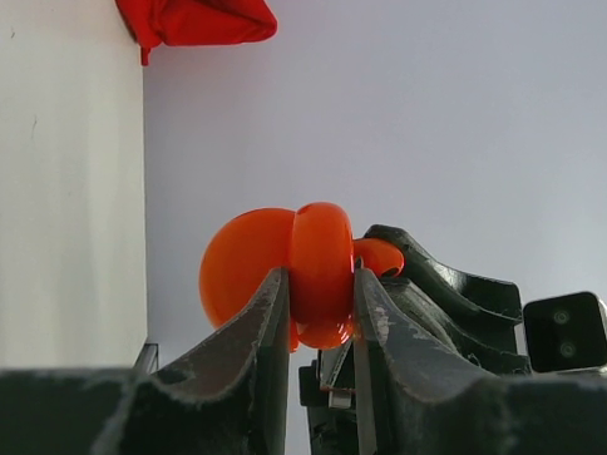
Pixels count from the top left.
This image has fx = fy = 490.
From the viewpoint of this photo, the point at (162, 305) is 0.81 metres away.
From the viewpoint of this photo, the point at (488, 305) is 0.24 metres away.
From the viewpoint of this photo, the point at (428, 97) is 0.79 metres away.
From the viewpoint of this photo, the point at (552, 223) is 0.87 metres away.
From the viewpoint of this photo, the point at (414, 191) is 0.82 metres away.
From the viewpoint of this photo, the point at (406, 354) is 0.08 metres away.
From the viewpoint of this photo, the point at (220, 307) is 0.16 metres away.
